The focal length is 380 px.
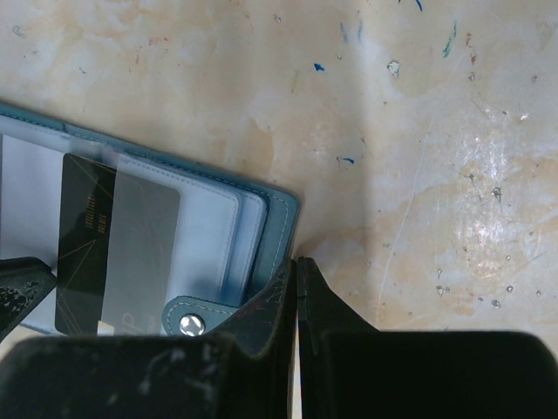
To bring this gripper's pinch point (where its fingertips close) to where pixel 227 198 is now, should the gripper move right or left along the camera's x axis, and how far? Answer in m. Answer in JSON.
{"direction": "left", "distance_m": 0.027}

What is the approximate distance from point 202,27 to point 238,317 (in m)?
0.11

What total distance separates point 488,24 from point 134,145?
0.446ft

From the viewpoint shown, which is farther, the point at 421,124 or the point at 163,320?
the point at 163,320

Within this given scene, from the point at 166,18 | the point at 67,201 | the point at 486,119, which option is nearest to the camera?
the point at 486,119

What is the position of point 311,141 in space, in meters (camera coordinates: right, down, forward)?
(0.012, -0.025, 0.139)

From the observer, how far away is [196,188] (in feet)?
0.48

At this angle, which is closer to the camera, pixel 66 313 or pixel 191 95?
pixel 191 95

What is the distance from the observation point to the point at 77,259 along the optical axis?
0.17m

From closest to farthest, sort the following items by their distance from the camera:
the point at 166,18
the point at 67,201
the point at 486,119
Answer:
the point at 486,119
the point at 166,18
the point at 67,201

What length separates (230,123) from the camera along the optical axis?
14.5cm

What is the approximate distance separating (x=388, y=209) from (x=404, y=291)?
0.03 metres

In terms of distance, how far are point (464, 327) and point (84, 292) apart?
0.527 feet

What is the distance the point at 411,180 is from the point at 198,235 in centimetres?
8.3

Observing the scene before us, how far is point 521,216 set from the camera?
0.13 metres

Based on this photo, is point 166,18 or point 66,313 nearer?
point 166,18

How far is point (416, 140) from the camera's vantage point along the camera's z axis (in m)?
0.13

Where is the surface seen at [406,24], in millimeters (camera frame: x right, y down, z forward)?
(42, -61, 122)

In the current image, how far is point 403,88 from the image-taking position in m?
0.13

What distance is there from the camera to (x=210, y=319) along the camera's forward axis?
5.96 inches

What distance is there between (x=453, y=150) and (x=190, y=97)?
99 millimetres

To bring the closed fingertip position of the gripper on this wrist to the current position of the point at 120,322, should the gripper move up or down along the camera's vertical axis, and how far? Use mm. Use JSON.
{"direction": "down", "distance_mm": 28}

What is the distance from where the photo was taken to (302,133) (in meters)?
0.14

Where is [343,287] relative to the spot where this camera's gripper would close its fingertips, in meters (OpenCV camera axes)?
(0.018, 0.010, 0.001)

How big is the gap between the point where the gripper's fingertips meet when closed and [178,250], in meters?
0.05

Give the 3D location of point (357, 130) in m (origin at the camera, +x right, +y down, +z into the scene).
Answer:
(0.028, -0.028, 0.134)

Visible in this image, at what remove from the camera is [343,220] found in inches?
5.64
